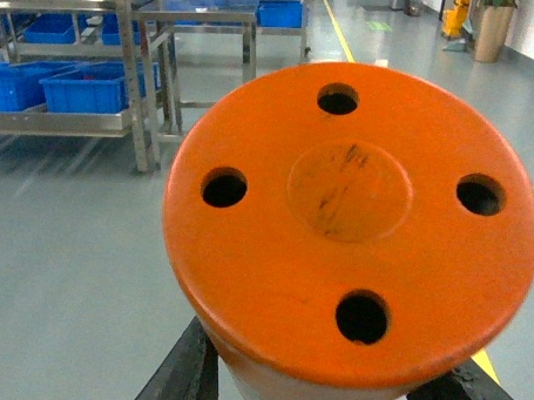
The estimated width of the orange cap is 49 millimeters.
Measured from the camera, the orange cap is 65 millimeters away.
